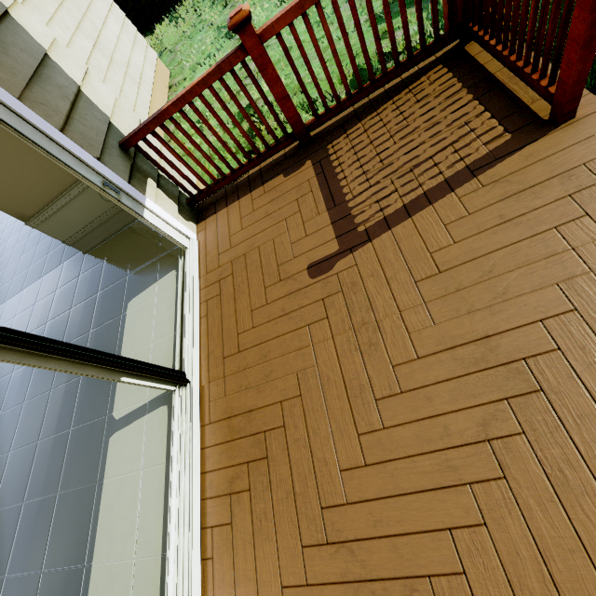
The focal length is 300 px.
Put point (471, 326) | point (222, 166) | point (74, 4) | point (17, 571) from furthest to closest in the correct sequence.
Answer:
point (74, 4), point (222, 166), point (17, 571), point (471, 326)

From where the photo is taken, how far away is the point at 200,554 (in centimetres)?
172

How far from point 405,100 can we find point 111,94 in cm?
256

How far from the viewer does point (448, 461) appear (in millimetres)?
1353

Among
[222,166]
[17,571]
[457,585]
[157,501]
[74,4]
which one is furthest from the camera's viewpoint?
[74,4]

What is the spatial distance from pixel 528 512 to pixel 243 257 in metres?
2.28

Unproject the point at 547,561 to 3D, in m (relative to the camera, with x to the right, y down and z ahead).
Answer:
(0.92, 0.97, 1.10)

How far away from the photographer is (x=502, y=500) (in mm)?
1220

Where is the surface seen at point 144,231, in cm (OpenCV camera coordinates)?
(-183, -80, 356)

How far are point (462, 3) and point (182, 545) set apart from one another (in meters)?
3.97

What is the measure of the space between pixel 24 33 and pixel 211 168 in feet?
6.59

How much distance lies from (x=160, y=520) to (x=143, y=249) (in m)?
2.63

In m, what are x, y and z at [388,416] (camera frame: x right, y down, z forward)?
(0.47, 0.61, 1.54)

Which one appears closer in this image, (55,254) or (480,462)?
(480,462)

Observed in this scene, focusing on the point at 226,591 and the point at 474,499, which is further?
the point at 226,591

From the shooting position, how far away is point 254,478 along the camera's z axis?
1.74 m

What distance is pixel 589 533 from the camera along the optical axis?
1081 millimetres

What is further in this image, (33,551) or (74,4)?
(74,4)

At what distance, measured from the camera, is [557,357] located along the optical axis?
51.8 inches

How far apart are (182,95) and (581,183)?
8.64ft

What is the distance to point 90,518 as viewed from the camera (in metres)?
2.21

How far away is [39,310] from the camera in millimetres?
4090

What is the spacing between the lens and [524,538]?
3.77 feet
